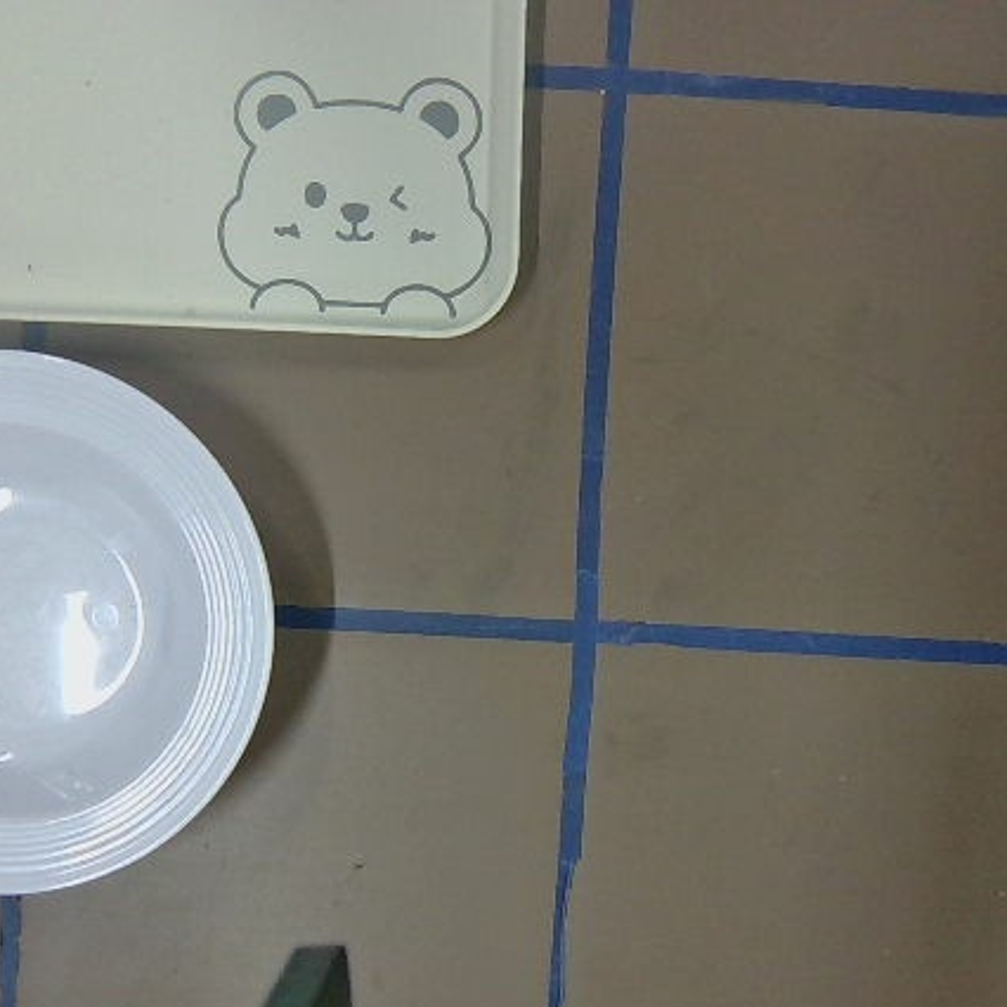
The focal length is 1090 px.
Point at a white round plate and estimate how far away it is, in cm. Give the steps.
Pixel: (55, 596)
Opposite edges: (55, 360), (55, 887)
Size in the image = 887 - 360 = 527 px
Physical size: about 22.1 cm
Depth = focal length * physical size / size in the image = 1090 * 22.1 / 527 = 45.7 cm
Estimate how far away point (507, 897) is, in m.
0.489
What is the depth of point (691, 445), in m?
0.482
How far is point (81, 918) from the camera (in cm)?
48.5
